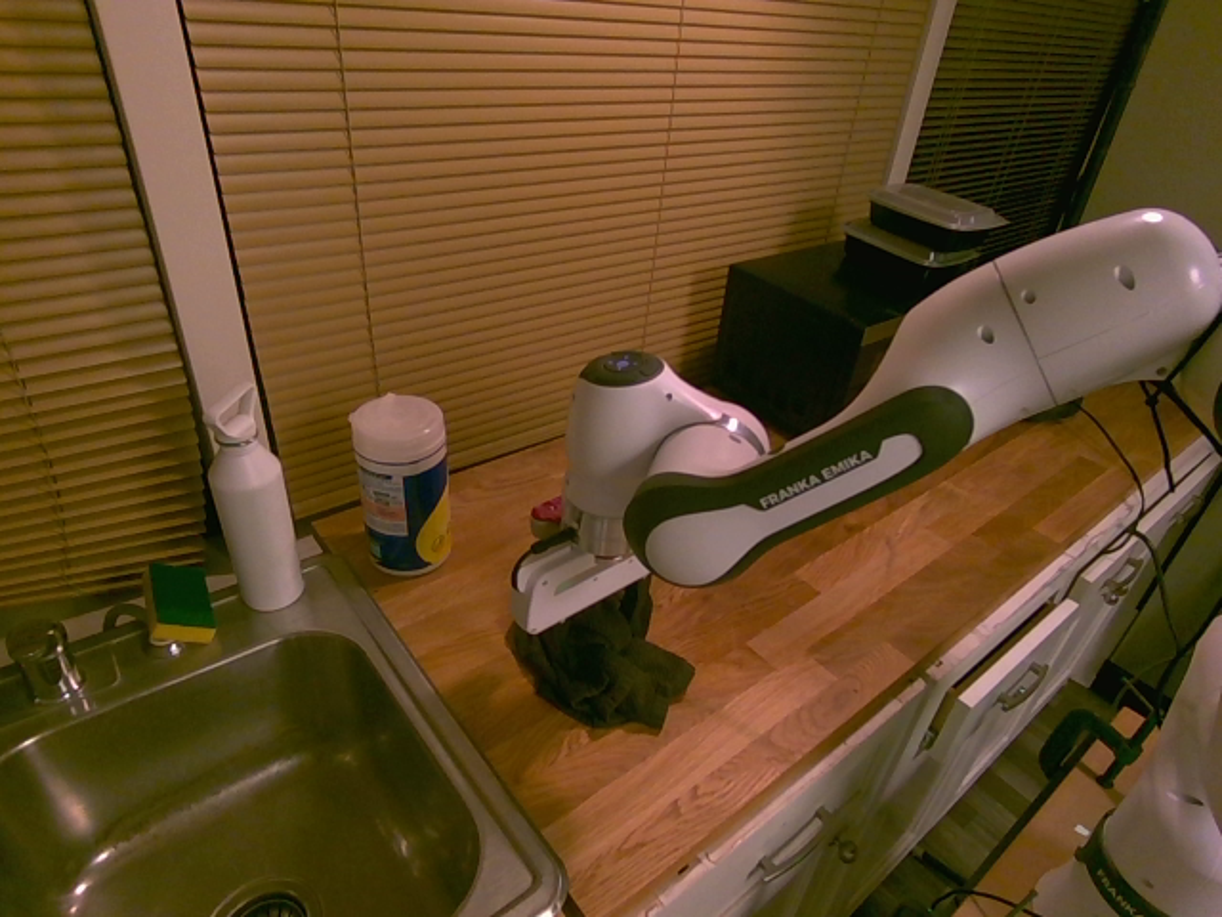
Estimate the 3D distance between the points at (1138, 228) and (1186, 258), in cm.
3.2
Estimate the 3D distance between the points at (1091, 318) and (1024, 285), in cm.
4.4
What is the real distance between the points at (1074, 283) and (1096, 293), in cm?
1.4
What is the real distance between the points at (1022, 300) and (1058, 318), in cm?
2.4
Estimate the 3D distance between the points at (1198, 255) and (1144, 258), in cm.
2.9
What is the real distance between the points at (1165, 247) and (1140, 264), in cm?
1.6
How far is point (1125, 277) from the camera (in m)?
0.463
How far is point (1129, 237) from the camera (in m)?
0.467
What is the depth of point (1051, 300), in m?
0.481
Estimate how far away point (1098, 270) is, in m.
0.470
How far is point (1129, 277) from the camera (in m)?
0.462
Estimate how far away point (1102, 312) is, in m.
0.470
